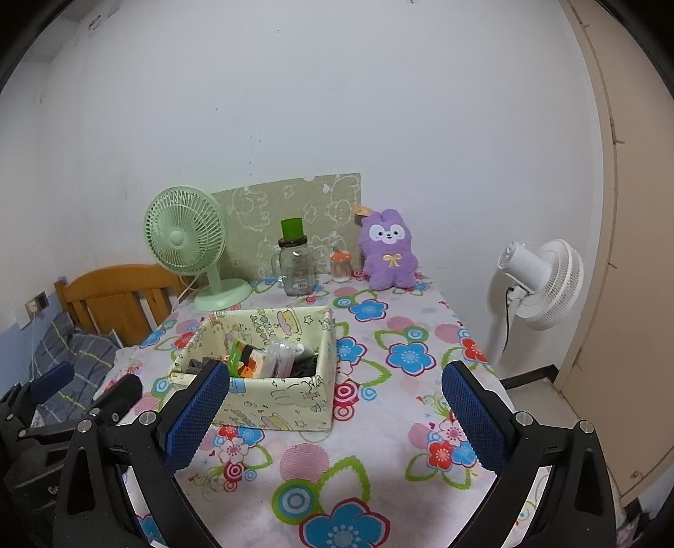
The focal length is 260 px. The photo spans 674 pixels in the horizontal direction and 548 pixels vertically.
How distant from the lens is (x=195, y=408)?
0.249 feet

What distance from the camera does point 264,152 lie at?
628 mm

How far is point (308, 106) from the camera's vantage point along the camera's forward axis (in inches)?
22.62

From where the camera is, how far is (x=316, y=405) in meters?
0.260

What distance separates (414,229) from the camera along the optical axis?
0.724 metres

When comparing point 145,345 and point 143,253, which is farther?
point 143,253

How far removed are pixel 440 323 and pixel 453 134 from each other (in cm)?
54.7

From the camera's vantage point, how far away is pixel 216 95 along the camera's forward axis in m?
0.539

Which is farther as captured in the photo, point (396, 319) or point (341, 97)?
point (341, 97)

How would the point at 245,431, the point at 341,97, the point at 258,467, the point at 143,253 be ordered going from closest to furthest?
the point at 258,467 → the point at 245,431 → the point at 341,97 → the point at 143,253

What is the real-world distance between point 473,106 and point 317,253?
676 millimetres

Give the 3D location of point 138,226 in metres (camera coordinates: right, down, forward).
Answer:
(-0.681, -0.216, 0.692)

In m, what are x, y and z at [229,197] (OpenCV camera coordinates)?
(-0.308, -0.267, 0.678)

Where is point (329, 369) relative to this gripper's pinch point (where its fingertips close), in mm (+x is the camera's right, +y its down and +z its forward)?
(-8, 60, 173)

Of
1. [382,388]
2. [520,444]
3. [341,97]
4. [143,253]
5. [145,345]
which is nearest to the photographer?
[520,444]

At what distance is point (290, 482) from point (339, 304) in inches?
16.04

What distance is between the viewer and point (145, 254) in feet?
2.408

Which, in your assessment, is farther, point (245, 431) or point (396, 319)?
point (396, 319)

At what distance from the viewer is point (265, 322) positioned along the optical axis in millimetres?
390

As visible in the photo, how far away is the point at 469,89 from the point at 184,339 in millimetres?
1030

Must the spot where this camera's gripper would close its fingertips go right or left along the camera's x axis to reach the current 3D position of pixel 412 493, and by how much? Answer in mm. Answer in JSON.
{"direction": "right", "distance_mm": 78}

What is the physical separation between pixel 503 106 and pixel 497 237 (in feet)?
1.491

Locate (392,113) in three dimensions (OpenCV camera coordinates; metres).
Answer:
(0.157, -0.481, 0.583)

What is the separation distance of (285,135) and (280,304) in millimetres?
453

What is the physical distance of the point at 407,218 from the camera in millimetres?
711

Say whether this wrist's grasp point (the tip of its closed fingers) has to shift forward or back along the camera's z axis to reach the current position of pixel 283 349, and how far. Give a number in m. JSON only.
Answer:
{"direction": "forward", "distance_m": 0.178}

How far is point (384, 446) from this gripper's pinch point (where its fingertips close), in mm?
206
